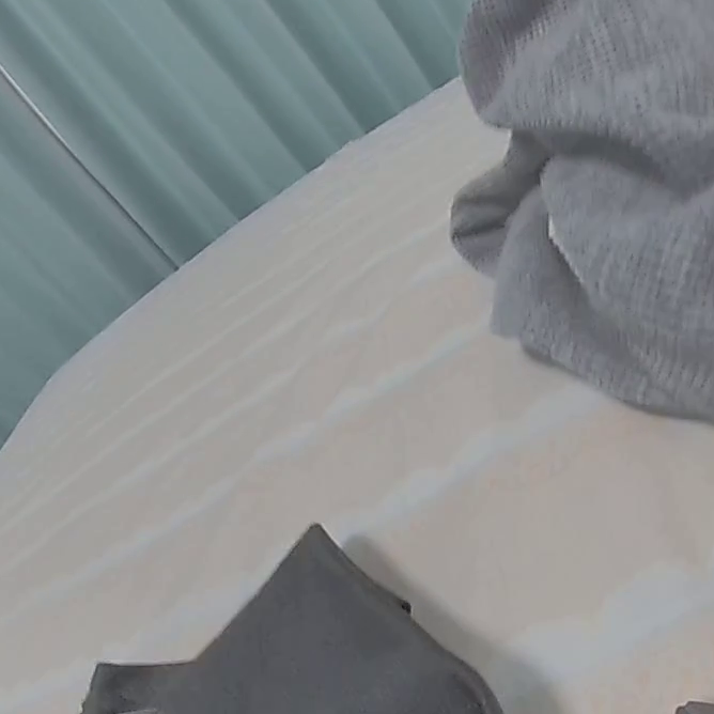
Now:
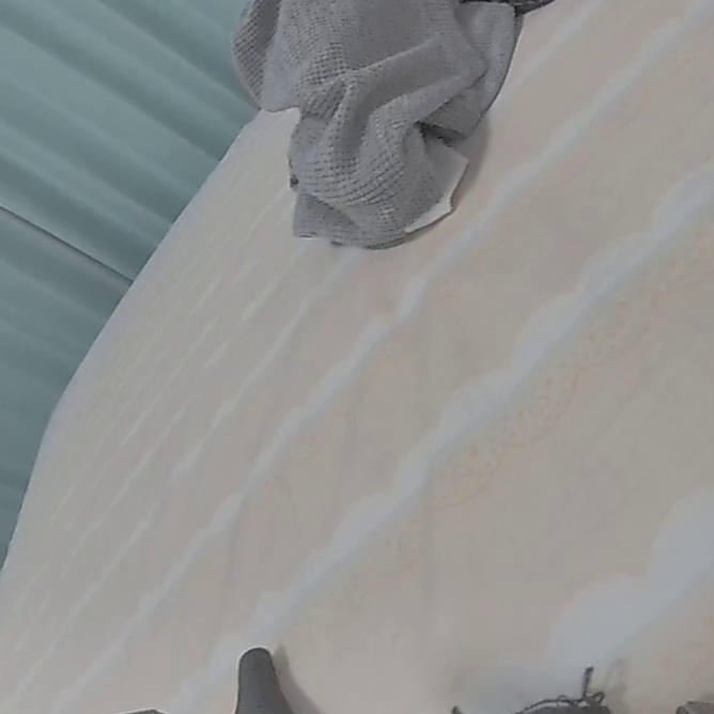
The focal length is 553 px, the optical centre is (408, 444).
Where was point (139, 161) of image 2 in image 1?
[224, 146]
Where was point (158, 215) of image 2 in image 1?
[228, 209]
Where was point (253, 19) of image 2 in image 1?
out of view
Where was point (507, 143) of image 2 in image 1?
out of view
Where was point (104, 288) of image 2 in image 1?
[143, 265]
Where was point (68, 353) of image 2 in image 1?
[89, 318]
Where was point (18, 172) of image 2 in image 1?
[96, 117]
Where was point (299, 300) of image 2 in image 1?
[463, 432]
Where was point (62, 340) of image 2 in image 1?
[87, 303]
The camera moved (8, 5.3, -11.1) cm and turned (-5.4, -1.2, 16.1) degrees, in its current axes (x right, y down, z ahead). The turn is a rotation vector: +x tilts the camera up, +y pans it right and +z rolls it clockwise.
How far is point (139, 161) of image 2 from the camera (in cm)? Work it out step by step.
Same point in image 1: (224, 146)
Lens distortion: too large to triangulate
Estimated depth ≈ 128.0 cm
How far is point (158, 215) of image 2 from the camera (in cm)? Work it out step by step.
Same point in image 1: (228, 209)
Lens distortion: too large to triangulate
Estimated depth ≈ 138.4 cm
